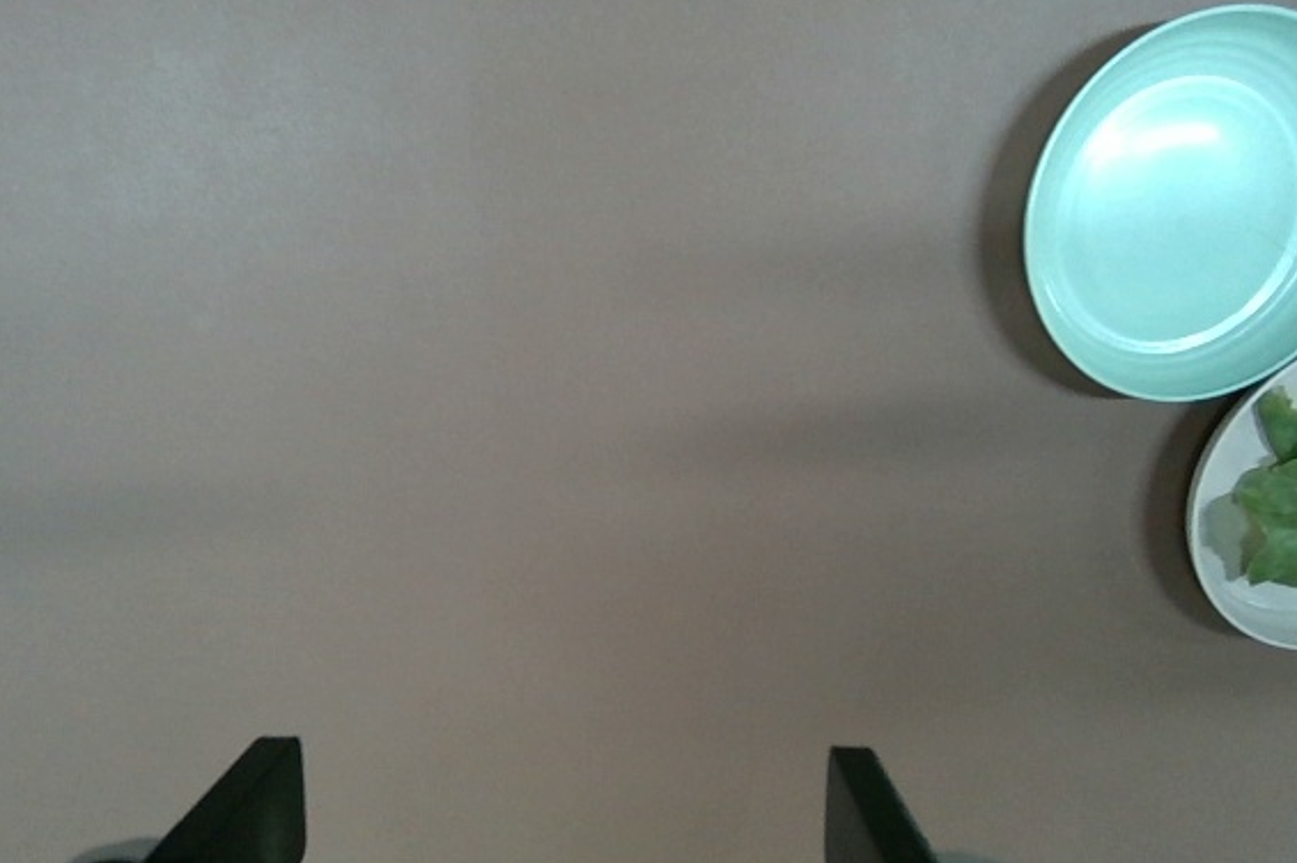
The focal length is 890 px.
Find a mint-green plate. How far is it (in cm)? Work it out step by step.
Location: (1190, 196)
Endpoints: (1186, 17), (1186, 398)
Size in pixels = 398 - 17 = 381 px
Actual size ≈ 19.5 cm
Distance from the camera = focal length * actual size / size in pixels = 890 * 19.5 / 381 = 45.6 cm
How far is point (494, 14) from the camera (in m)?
0.43
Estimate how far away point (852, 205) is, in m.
0.47
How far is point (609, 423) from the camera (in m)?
0.49
